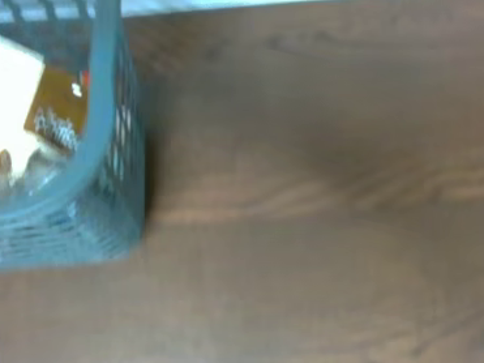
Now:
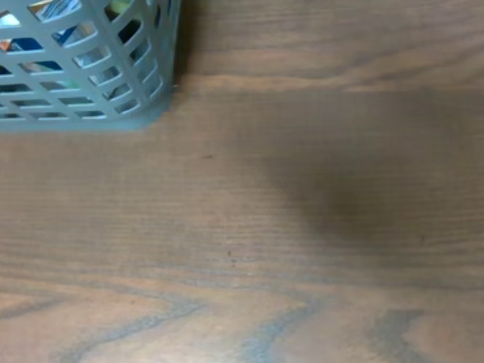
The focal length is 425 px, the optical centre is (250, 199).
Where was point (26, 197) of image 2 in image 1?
[42, 314]
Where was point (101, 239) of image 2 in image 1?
[103, 342]
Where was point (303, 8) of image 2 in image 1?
[235, 154]
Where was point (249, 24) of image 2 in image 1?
[198, 168]
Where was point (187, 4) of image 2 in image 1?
[150, 154]
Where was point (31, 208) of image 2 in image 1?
[47, 322]
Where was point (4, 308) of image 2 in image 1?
out of view
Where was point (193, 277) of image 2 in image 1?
out of view
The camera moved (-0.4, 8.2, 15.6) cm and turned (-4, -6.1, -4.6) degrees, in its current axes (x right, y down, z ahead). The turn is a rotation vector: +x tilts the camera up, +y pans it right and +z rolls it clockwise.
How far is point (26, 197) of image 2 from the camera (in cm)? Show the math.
In image 1: (42, 314)
Lens distortion: small
With the camera's turn undone = (42, 314) rotated by (4, 6.1, 4.6) degrees = (91, 264)
Shift in y = 264 − 197 = 67 px
Pixels from centre = 264 − 199 = 65 px
Depth = (focal length × move down − pixels from centre × move ahead) / shift = (425 × 8.2 − 65 × 15.6) / 67 = (3485 − 1014) / 67 = 2471 / 67 = 36.9 cm
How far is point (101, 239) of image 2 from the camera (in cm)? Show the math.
In image 1: (103, 342)
Lens distortion: small
With the camera's turn undone = (103, 342) rotated by (4, 6.1, 4.6) degrees = (145, 296)
Shift in y = 296 − 239 = 57 px
Pixels from centre = 296 − 199 = 97 px
Depth = (focal length × move down − pixels from centre × move ahead) / shift = (425 × 8.2 − 97 × 15.6) / 57 = (3485 − 1513.2) / 57 = 1971.8 / 57 = 34.6 cm
